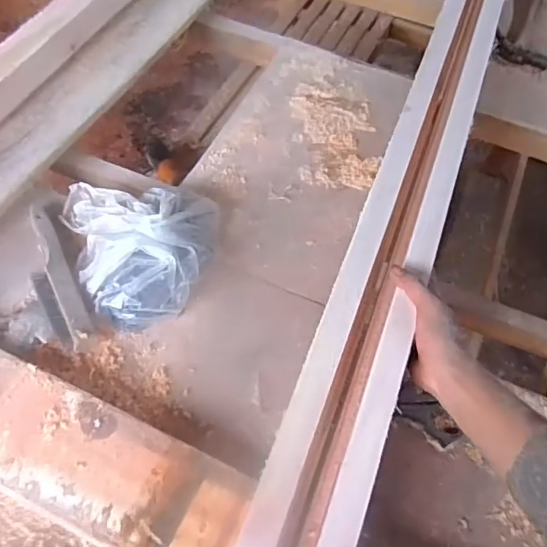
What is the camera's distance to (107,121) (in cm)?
201.9

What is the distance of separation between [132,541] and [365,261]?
385 millimetres

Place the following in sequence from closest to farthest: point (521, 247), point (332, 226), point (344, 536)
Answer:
1. point (344, 536)
2. point (332, 226)
3. point (521, 247)

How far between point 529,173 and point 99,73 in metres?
1.406

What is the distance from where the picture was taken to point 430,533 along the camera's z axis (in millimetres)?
552

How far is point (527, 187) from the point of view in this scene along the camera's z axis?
1.699 metres

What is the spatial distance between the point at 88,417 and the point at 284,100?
62.1 cm

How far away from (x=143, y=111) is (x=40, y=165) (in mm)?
1420

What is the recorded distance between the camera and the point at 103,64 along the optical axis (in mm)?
871

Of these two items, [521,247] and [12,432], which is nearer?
[12,432]

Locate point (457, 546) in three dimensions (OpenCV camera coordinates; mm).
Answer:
(197, 293, 544)

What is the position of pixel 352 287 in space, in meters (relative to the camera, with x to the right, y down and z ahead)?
(0.089, 0.016, 0.575)

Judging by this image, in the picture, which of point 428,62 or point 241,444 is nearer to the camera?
point 241,444

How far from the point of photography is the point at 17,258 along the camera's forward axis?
0.706 metres

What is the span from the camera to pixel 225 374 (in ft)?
2.097

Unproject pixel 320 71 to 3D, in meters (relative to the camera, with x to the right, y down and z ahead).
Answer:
(0.088, -0.381, 0.960)

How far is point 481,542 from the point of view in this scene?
55.0 cm

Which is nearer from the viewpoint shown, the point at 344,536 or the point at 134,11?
the point at 344,536

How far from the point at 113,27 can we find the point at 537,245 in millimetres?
1457

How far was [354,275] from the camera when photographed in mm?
584

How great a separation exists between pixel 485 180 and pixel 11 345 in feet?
5.685

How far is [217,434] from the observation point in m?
0.601

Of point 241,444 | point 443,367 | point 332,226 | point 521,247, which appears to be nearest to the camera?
point 443,367
